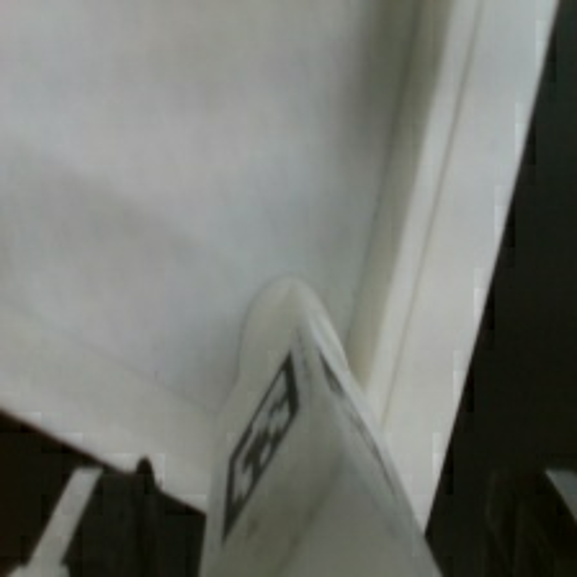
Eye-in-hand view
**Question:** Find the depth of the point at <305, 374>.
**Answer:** 7.6 cm

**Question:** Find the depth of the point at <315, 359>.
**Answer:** 7.7 cm

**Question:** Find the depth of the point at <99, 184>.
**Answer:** 12.8 cm

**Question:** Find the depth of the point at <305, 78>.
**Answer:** 13.1 cm

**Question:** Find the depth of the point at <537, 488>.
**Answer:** 7.5 cm

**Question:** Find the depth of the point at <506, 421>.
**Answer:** 15.7 cm

